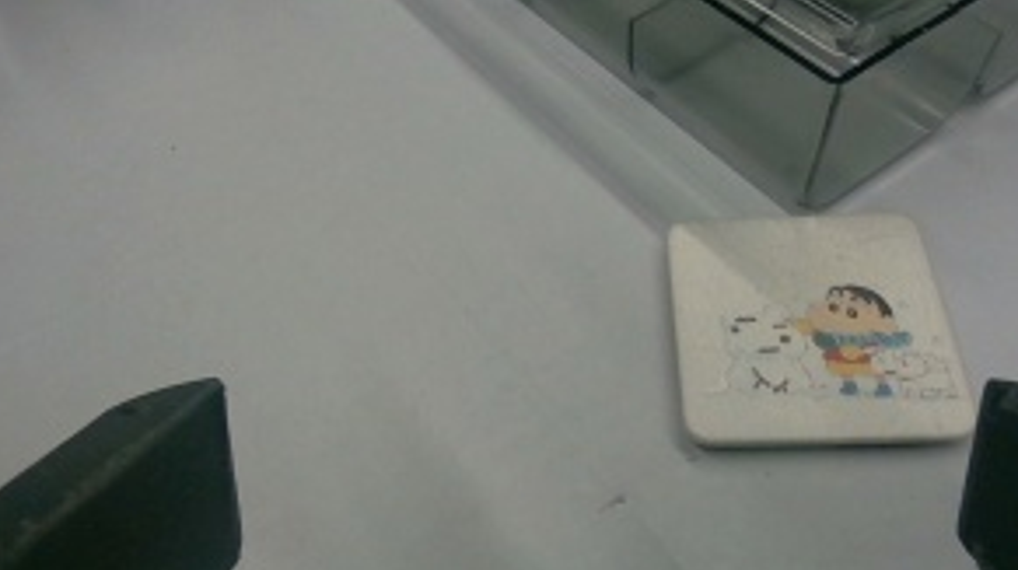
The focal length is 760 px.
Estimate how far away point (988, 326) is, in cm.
16.6
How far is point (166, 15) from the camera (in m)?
0.254
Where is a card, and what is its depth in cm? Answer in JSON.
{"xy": [816, 354], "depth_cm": 16.2}
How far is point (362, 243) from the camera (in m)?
0.195
